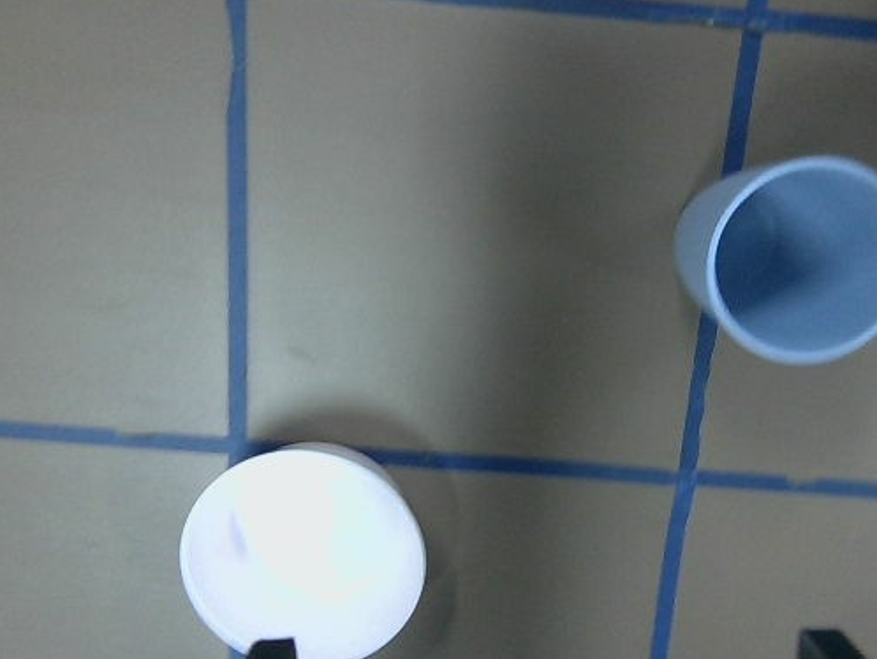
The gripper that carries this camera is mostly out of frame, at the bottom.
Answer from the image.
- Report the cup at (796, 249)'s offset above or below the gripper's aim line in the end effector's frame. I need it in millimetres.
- up by 82 millimetres
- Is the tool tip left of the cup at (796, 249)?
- yes
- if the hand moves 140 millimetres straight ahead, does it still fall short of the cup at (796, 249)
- yes
